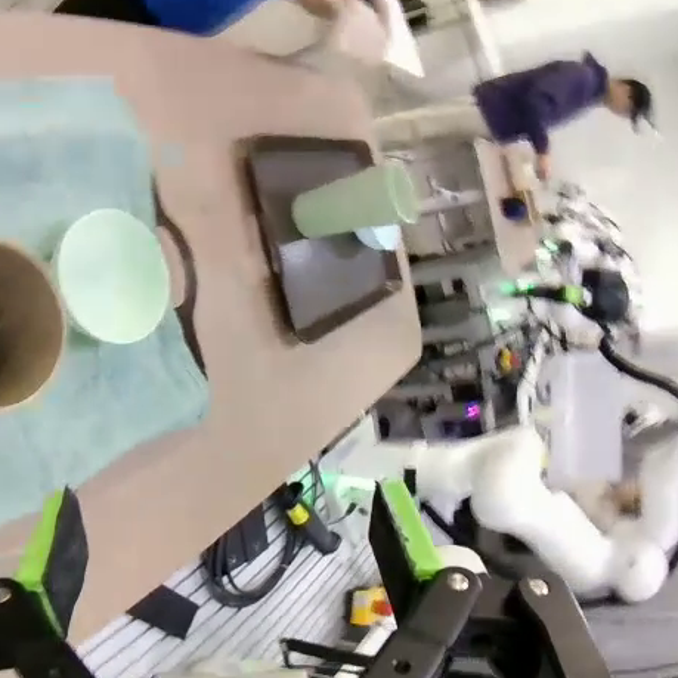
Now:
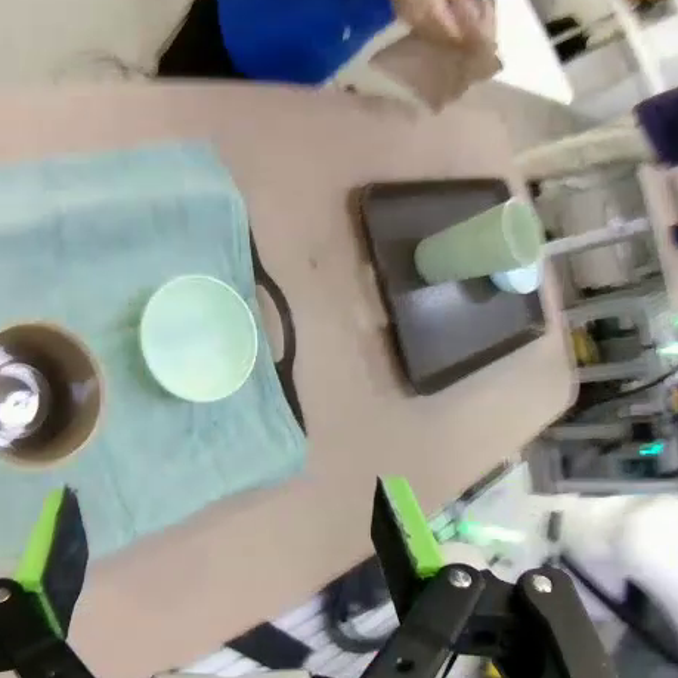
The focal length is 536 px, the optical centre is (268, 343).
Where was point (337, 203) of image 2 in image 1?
[224, 153]
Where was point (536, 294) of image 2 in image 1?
[394, 253]
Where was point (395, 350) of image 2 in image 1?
[275, 299]
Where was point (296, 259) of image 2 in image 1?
[189, 204]
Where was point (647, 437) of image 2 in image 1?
[473, 398]
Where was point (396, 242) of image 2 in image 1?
[279, 195]
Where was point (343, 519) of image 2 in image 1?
[238, 465]
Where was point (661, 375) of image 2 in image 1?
[488, 338]
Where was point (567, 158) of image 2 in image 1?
[401, 131]
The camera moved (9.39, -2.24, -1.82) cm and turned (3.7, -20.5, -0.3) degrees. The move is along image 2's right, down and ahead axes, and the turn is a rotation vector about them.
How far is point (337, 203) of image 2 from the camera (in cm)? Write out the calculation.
Match in image 1: (224, 153)
Lens distortion: too large to triangulate
Depth by eye ≈ 66.3 cm
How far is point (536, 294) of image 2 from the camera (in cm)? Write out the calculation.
Match in image 1: (394, 253)
Lens distortion: too large to triangulate
Depth by eye ≈ 87.0 cm
